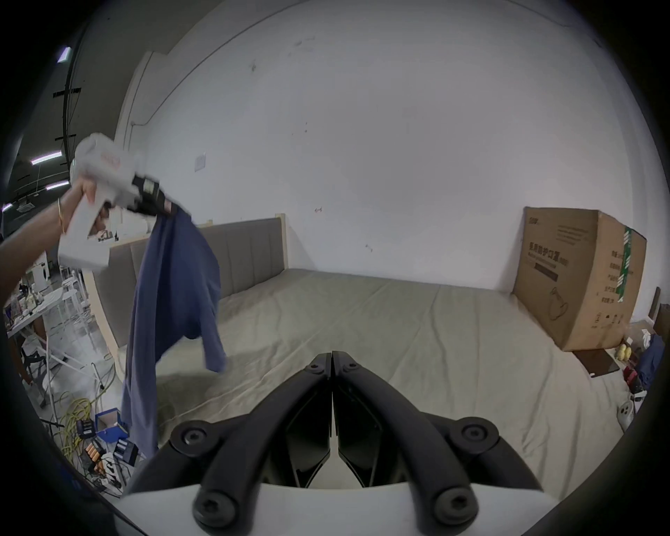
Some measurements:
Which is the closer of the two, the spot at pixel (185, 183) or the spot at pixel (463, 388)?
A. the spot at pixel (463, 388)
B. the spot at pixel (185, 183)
A.
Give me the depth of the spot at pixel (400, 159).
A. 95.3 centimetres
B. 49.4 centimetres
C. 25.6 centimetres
A.
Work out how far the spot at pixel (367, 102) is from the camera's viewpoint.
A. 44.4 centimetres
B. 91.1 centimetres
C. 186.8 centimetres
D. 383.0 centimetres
B.
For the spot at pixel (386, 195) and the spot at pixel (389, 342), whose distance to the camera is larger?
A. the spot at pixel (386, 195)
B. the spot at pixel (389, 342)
A.
